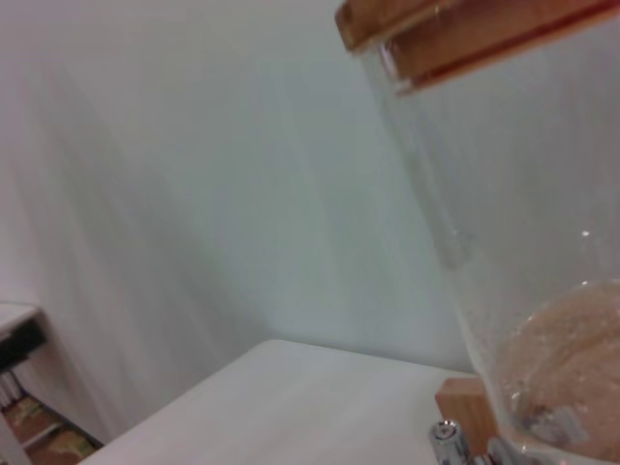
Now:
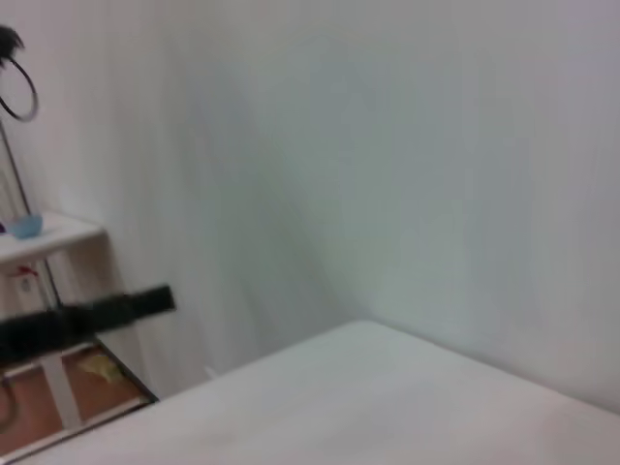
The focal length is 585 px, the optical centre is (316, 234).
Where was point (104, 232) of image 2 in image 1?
[40, 312]
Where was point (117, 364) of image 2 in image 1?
[86, 437]
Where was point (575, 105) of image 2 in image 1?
[366, 101]
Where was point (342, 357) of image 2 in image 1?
[246, 382]
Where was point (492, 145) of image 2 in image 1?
[318, 152]
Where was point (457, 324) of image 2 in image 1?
[342, 323]
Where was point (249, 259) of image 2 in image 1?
[164, 305]
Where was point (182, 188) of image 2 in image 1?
[90, 250]
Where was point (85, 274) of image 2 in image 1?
[35, 355]
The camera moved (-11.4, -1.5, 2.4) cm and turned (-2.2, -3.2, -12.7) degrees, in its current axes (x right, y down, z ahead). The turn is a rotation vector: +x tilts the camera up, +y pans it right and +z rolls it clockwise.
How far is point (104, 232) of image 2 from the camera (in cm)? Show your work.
Same point in image 1: (40, 312)
Lens distortion: small
Without the rotation = (40, 312) rotated by (2.2, 3.2, 12.7) degrees = (72, 231)
Shift in x = 72 - 104 = -32 px
Pixels from centre = 72 - 316 = -244 px
Depth = (focal length * move right - pixels from centre * move ahead) / shift = (585 * (-11.4) - (-244) * 2.4) / (-32) = (-6669 - (-585.6)) / (-32) = -6083.4 / (-32) = 190.1 cm
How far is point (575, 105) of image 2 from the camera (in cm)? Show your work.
Same point in image 1: (366, 101)
Lens distortion: small
Without the rotation = (366, 101) rotated by (2.2, 3.2, 12.7) degrees = (431, 94)
Shift in x = 431 - 575 = -144 px
Pixels from centre = 431 - 316 = 115 px
Depth = (focal length * move right - pixels from centre * move ahead) / shift = (585 * (-11.4) - 115 * 2.4) / (-144) = (-6669 - 276) / (-144) = -6945 / (-144) = 48.2 cm
